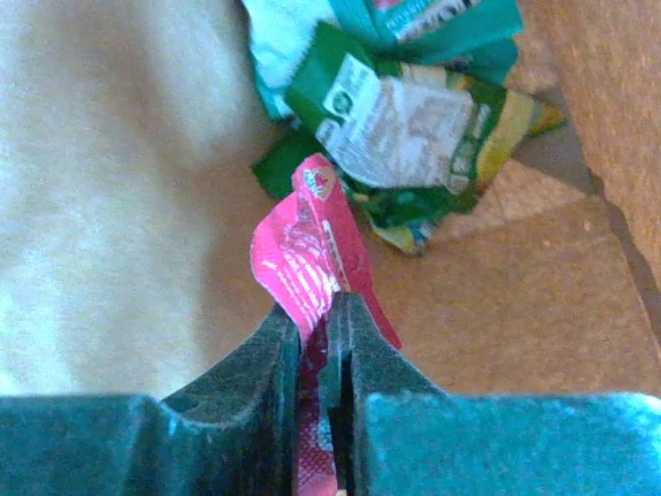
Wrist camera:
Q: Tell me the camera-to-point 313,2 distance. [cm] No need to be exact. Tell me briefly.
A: Along the camera's viewing axis, point 313,2 is 24 cm out.
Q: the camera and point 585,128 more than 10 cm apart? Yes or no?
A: yes
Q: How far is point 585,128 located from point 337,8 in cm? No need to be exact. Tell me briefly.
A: Going straight from point 585,128 to point 337,8 covers 15 cm.
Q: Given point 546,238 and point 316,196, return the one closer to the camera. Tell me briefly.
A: Of point 546,238 and point 316,196, the lower depth value goes to point 316,196.
